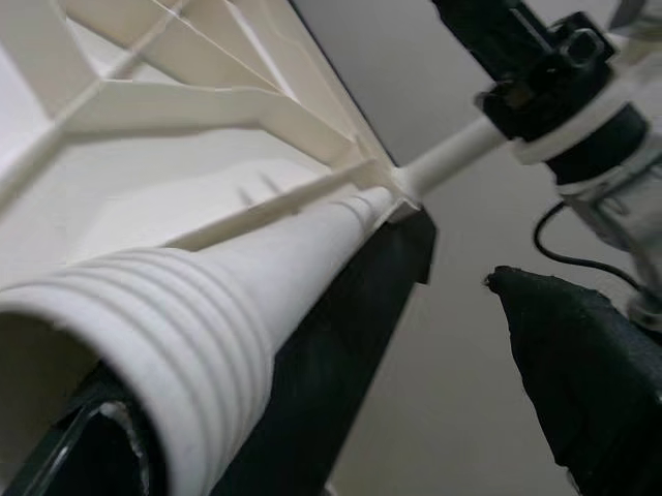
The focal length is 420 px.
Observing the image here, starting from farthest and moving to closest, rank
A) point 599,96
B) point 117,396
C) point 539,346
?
1. point 599,96
2. point 539,346
3. point 117,396

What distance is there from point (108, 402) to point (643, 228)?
238 mm

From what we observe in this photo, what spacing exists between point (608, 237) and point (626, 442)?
20.0 cm

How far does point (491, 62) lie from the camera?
196mm

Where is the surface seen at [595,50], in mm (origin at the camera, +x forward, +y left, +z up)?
(180, -111, 85)

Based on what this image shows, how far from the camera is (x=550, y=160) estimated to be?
0.705 ft

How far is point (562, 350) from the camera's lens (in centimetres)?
7.6

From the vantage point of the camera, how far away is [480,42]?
19.3 centimetres

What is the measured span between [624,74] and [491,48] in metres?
0.062

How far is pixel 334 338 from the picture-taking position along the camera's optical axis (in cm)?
24.1

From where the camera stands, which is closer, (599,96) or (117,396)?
(117,396)

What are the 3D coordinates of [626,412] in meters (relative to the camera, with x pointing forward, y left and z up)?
(0.061, -0.042, -0.024)

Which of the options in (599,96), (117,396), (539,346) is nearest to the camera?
(117,396)

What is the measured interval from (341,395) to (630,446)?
167 millimetres

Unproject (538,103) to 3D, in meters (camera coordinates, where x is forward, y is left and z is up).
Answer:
(0.196, -0.095, 0.067)

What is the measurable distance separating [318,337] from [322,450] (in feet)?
0.194

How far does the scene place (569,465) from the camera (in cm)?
7.0

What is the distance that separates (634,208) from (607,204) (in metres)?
0.011

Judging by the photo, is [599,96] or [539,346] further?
[599,96]

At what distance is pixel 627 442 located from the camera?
0.062 metres

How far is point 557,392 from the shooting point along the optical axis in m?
0.075

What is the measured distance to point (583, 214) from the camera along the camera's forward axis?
8.94 inches
